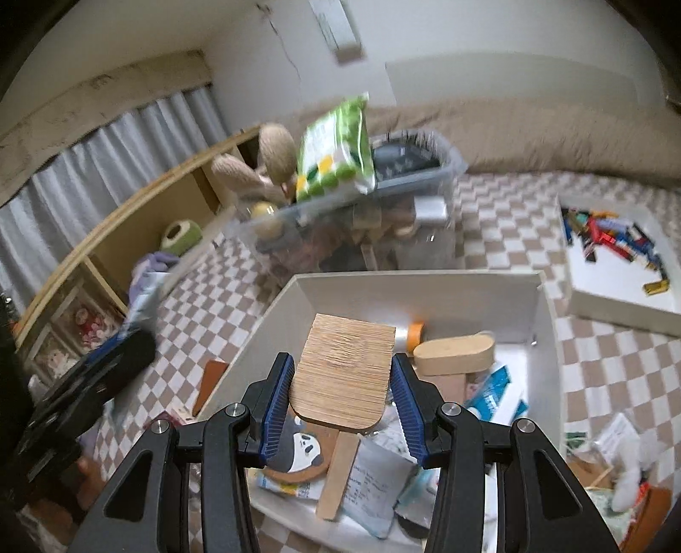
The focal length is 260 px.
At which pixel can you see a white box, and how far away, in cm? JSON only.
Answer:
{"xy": [426, 294], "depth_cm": 28.4}

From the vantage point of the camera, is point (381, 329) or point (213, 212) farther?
point (213, 212)

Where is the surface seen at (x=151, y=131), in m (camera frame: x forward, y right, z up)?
(0.745, -0.829, 0.696)

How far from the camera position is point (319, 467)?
0.674ft

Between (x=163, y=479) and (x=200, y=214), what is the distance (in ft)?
3.912

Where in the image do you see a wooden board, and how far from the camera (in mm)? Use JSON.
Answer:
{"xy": [345, 374], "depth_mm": 111}

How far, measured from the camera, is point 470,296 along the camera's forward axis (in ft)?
0.855

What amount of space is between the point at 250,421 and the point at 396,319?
0.898 feet

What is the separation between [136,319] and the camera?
99 mm

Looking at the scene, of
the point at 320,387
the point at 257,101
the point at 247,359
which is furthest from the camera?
the point at 257,101

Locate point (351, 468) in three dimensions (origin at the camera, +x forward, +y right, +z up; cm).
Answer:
(20.2, 0.8, -16.2)

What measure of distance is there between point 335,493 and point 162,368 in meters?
0.448

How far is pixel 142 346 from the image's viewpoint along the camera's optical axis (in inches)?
3.82

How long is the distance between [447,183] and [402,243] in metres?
0.113

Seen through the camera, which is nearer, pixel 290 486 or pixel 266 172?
pixel 290 486

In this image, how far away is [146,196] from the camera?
1.858ft

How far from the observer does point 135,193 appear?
74.7cm

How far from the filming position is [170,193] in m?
0.840

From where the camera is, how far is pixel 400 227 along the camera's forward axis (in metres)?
0.360
